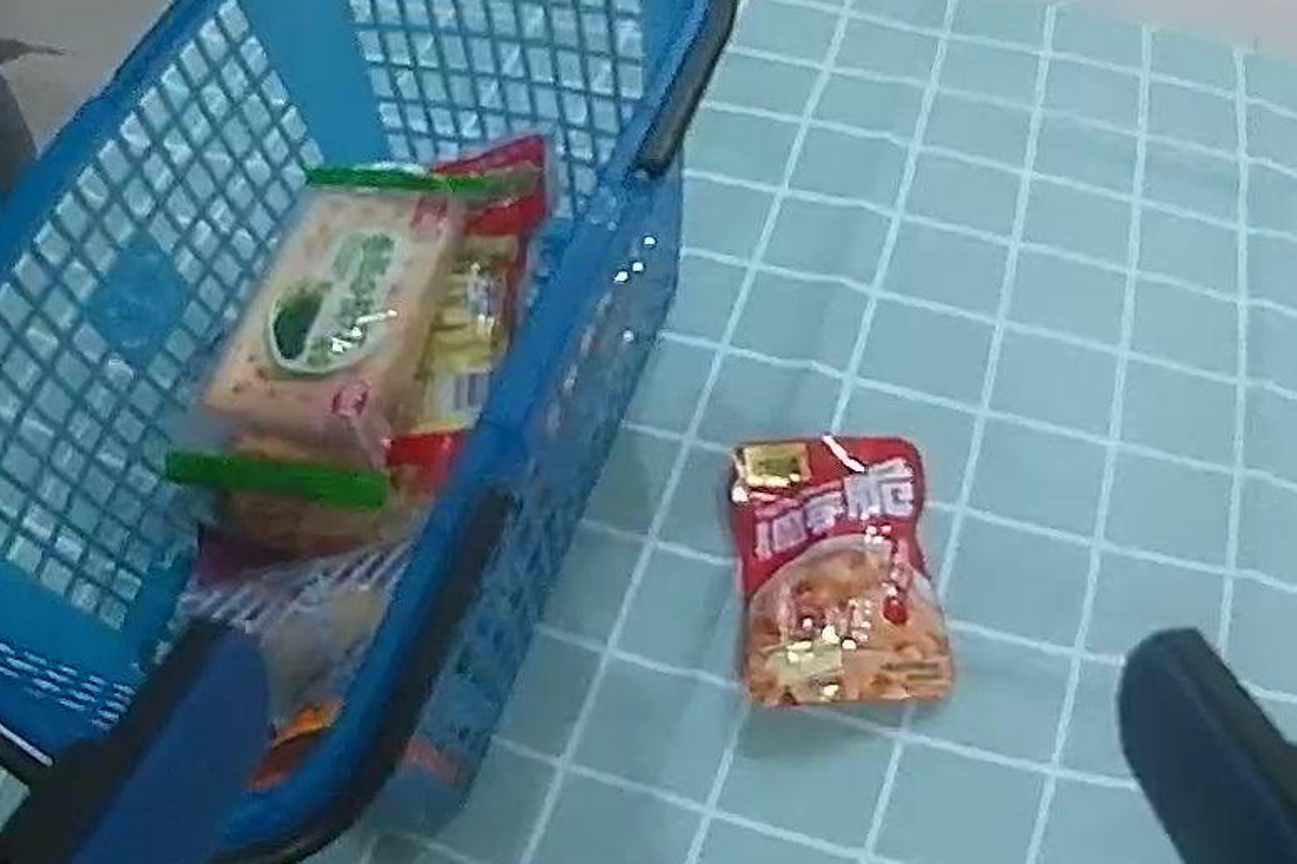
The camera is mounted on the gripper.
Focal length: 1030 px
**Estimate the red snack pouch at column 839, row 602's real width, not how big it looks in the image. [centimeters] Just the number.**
4.8

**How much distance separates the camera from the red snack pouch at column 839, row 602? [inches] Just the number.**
9.7

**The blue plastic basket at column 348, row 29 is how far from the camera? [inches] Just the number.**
11.7

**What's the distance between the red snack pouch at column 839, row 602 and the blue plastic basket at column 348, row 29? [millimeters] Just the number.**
220

